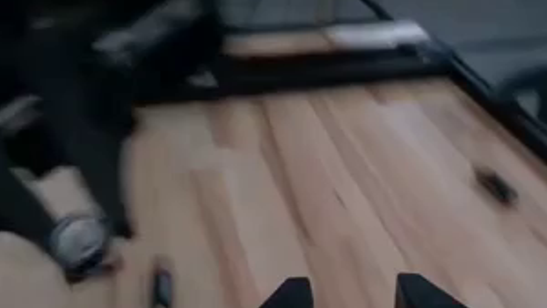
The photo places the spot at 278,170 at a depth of twenty-one inches.
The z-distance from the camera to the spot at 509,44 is one hundred twenty inches.
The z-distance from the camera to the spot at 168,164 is twenty-one inches.
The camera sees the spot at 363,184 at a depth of twenty inches.
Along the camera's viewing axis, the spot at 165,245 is eighteen inches out.
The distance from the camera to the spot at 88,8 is nine inches.
